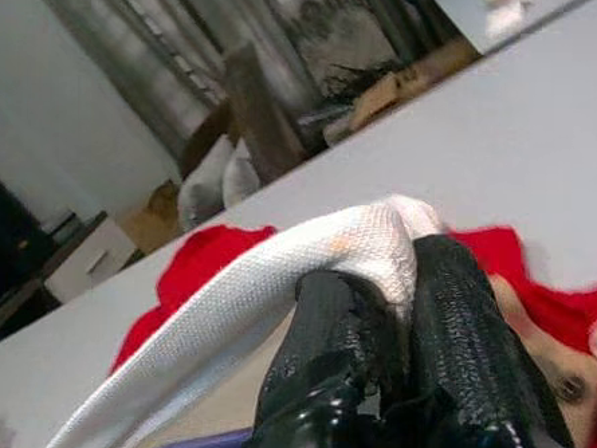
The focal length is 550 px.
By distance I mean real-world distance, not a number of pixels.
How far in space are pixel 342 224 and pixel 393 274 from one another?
12 mm

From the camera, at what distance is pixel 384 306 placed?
75 mm

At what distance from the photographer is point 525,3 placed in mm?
794

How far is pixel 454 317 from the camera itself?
69 mm

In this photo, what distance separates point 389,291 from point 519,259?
0.260 meters

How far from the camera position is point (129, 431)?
12.7 cm

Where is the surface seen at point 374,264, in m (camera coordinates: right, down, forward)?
(0.012, 0.006, 0.081)

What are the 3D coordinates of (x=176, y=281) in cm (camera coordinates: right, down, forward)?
(-13.2, 6.2, 60.6)

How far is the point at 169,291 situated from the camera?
0.589m

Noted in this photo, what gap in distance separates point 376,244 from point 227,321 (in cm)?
3.5

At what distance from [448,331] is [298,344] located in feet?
0.063

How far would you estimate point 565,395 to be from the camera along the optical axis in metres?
0.191

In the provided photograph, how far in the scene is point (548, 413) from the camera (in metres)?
0.058

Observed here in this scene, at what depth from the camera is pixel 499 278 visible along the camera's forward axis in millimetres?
285

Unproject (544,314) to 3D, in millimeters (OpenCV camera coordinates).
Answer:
(119, 44, 251)

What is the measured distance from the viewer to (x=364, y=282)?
0.078m

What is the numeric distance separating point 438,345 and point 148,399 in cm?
7.0
